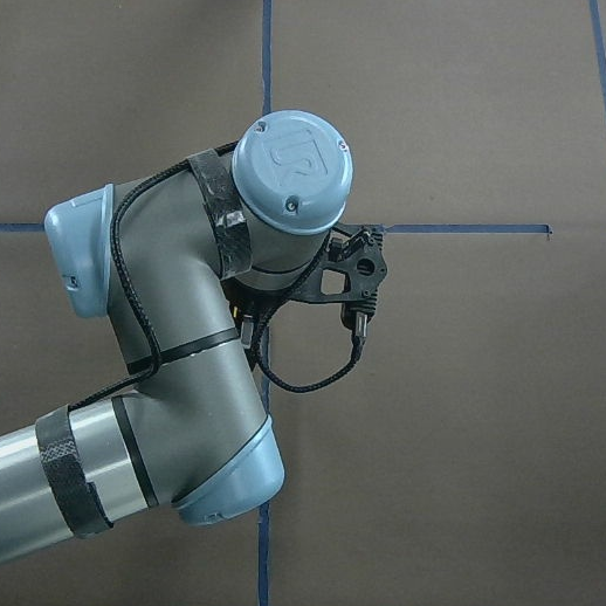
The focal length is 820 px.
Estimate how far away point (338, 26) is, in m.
1.00
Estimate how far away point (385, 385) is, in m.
0.83
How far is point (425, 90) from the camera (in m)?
0.97
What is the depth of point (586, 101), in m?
0.97
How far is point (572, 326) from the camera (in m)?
0.86
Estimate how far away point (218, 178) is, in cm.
51.3
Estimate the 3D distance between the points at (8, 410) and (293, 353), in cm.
29.3
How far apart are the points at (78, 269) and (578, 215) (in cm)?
61.9
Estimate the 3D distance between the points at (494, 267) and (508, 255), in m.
0.02
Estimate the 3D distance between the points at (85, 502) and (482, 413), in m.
0.47
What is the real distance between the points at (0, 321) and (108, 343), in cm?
11.6
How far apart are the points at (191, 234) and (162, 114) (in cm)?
48.9
